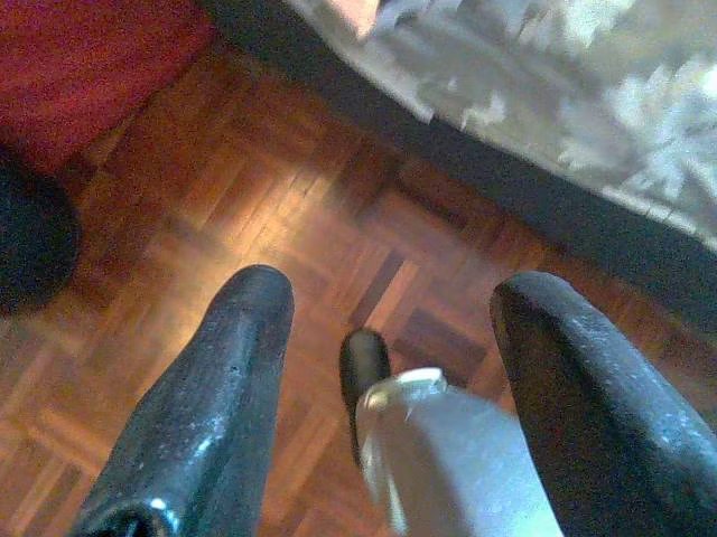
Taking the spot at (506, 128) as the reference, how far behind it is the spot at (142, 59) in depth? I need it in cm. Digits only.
17.5
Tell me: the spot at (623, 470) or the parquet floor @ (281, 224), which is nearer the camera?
spot at (623, 470)
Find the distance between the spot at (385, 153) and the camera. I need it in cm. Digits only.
65.9
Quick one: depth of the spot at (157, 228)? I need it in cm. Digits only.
65.8
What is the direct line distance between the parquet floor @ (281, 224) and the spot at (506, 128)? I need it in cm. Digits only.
35.7
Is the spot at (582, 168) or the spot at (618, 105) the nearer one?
spot at (618, 105)
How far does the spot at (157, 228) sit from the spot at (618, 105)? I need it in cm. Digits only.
59.3
